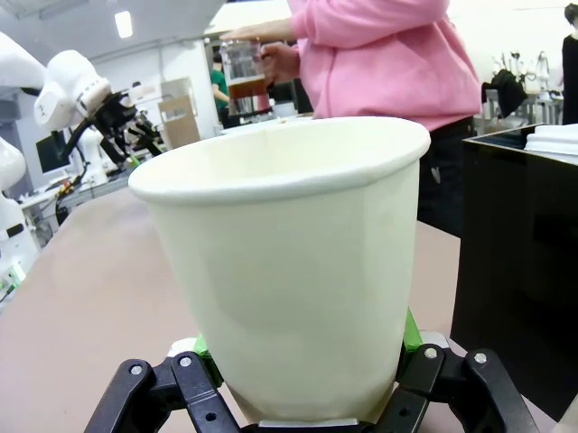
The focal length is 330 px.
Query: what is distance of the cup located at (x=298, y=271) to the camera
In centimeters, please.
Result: 6.3 centimeters
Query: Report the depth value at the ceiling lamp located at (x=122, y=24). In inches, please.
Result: 143.7 inches
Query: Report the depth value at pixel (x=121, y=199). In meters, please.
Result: 0.829 meters
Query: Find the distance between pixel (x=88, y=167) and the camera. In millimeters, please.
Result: 2006 millimeters
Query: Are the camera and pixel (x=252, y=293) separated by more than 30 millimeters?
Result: yep
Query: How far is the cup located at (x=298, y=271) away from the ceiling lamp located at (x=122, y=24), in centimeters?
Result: 516.3 centimeters
